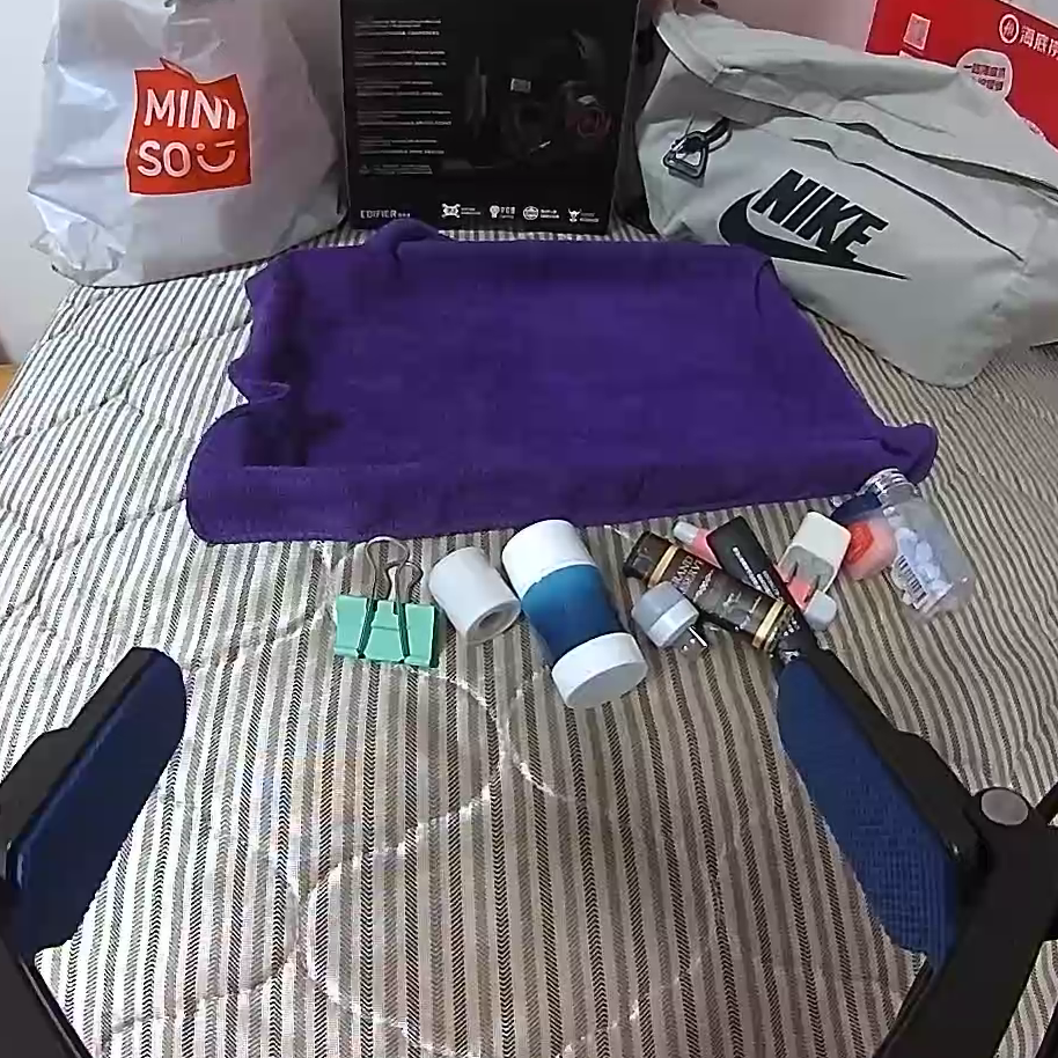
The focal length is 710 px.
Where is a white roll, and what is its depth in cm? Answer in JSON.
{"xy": [474, 589], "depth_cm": 28.4}
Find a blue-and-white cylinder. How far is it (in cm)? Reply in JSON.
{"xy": [572, 610], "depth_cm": 26.8}
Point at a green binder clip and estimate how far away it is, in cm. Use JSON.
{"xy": [386, 627], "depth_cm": 28.4}
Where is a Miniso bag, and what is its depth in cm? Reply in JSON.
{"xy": [168, 98], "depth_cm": 37.7}
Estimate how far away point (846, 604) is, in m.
0.306
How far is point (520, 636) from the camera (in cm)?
29.6
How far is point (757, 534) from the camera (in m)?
0.337
